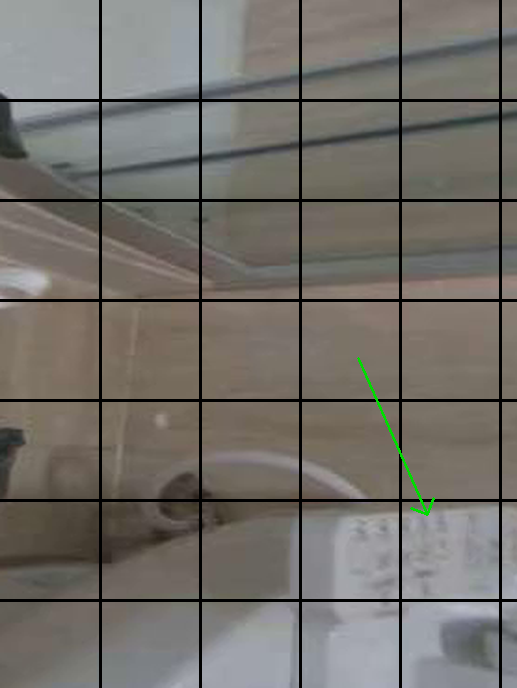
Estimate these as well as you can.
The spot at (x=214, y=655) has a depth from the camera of three hundred eighty-six millimetres.
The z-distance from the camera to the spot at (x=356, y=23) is one thousand forty-six millimetres.
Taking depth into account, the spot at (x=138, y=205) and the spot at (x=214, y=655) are five hundred twenty-one millimetres apart.
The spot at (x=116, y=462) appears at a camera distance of one thousand forty-five millimetres.
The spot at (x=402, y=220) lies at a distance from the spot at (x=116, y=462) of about five hundred fifty-three millimetres.
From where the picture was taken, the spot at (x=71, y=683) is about three hundred fifty-four millimetres away.
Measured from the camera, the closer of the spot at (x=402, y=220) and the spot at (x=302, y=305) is the spot at (x=402, y=220).
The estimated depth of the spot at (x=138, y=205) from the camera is seven hundred forty-seven millimetres.
